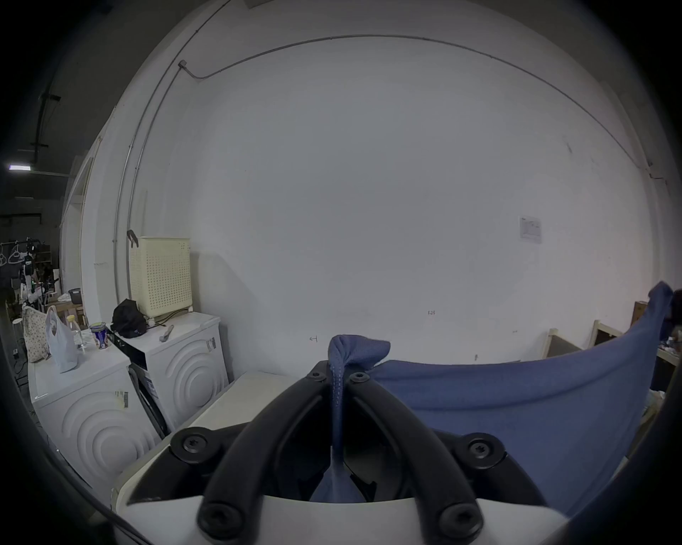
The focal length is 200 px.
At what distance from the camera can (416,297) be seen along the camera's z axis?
1.001 m

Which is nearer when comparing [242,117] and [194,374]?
[194,374]

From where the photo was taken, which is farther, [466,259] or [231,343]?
[231,343]

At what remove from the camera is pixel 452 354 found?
98.8 centimetres

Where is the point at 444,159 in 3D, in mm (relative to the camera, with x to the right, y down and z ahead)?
(572, -633, 910)

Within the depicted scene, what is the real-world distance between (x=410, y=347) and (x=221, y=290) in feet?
4.015

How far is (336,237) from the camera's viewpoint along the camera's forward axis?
1.041 meters

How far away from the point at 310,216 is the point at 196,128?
1.433 metres

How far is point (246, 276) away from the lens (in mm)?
1147

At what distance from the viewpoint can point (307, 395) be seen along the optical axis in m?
0.073

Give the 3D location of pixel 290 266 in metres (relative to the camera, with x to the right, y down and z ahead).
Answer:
(-0.280, -0.039, 1.094)

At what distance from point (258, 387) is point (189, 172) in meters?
1.633

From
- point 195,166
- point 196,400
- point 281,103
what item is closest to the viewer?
point 196,400

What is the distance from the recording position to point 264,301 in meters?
1.139

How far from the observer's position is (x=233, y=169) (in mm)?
1106

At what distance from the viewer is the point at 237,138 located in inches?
42.69

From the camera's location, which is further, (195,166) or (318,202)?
(195,166)

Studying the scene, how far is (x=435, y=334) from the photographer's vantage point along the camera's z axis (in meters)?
0.997

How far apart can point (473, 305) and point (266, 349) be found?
49.47 inches

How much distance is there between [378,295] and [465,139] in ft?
3.484

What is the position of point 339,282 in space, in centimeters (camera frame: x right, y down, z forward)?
(-0.9, 4.5, 105.8)

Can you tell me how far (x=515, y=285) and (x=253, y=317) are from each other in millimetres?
1596

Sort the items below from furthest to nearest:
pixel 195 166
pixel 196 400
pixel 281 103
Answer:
pixel 195 166 → pixel 281 103 → pixel 196 400
